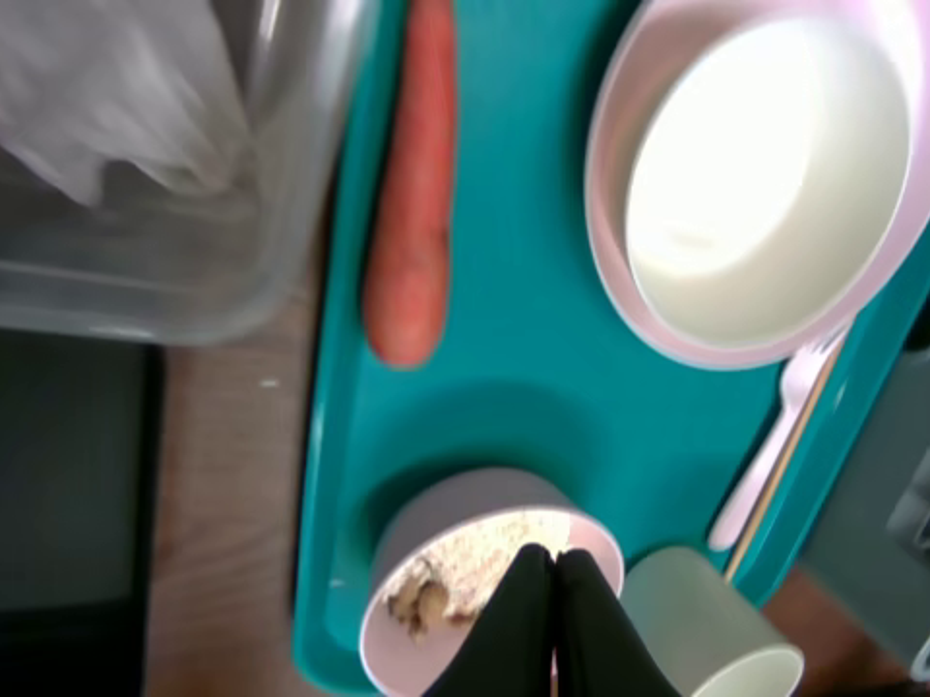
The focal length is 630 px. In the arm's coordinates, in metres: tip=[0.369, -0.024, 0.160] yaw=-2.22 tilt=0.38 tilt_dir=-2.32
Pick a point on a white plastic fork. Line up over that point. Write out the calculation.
White plastic fork: at (801, 384)
Going straight down, the gripper lands at: (399, 267)
Offset right in the image ≈ 0.209 m
Offset up in the image ≈ -0.103 m
Image right, in the arm's axes = (cos(yaw), sin(yaw)) = (cos(-2.22), sin(-2.22)) = (-0.605, -0.797)
Image up, in the arm's axes = (-sin(yaw), cos(yaw)) = (0.797, -0.605)
Move = offset right × image right + offset up × image up = 0.209 × (-0.605, -0.797) + (-0.103) × (0.797, -0.605) = (-0.209, -0.104) m
Goal = tip + move = (0.369, -0.024) + (-0.209, -0.104) = (0.160, -0.128) m
Distance to move = √((-0.209)² + (-0.104)²) = 0.233 m
Lined up already (within 0.02 m)? 0.233 ≥ 0.02, so no
